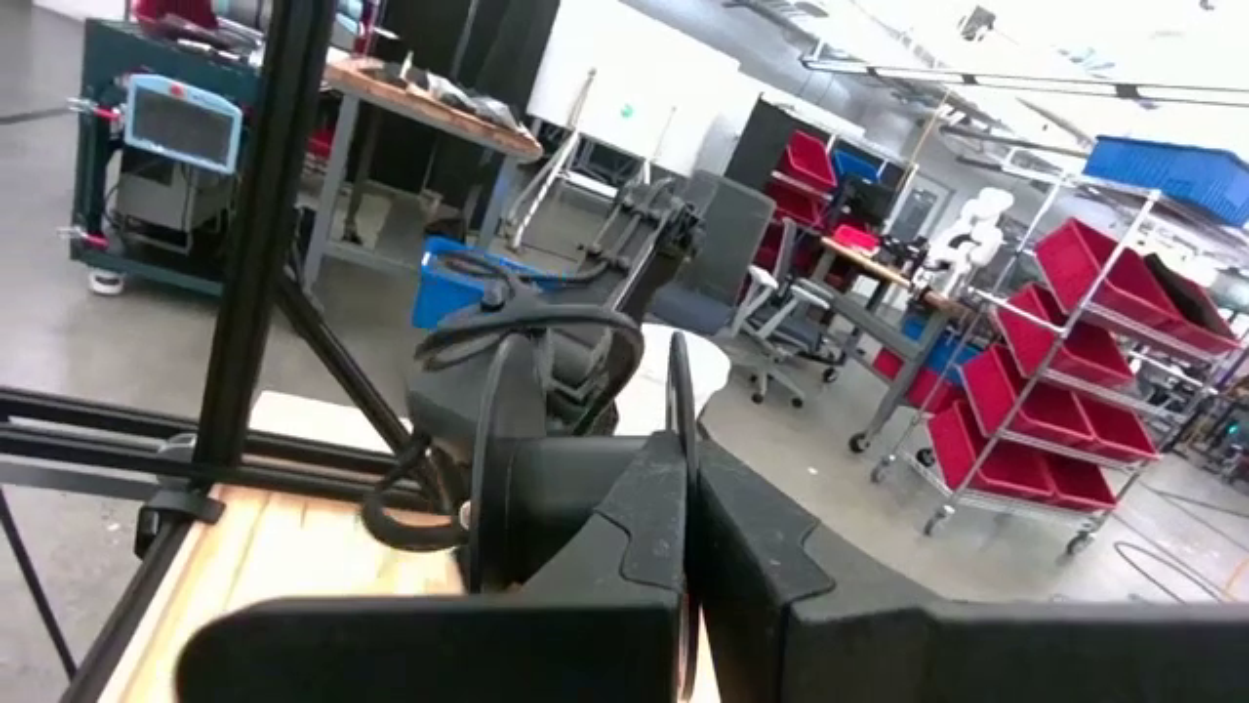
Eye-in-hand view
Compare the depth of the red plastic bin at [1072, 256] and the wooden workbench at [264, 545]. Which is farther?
red plastic bin

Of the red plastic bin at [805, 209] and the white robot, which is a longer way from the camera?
red plastic bin

